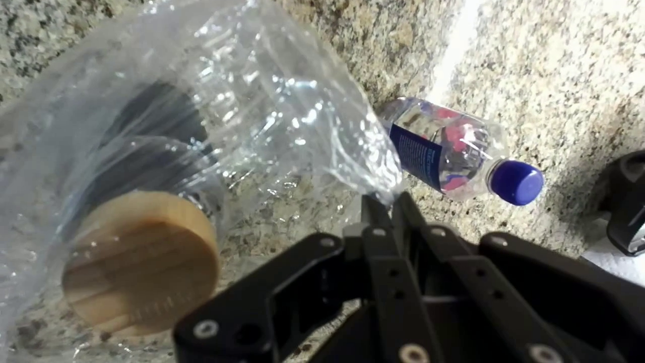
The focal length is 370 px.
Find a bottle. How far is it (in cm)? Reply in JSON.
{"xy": [455, 158], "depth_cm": 29.0}
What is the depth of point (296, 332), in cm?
10.9
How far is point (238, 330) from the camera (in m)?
0.09
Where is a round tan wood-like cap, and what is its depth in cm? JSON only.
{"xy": [142, 267], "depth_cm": 12.4}
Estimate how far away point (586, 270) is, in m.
0.11
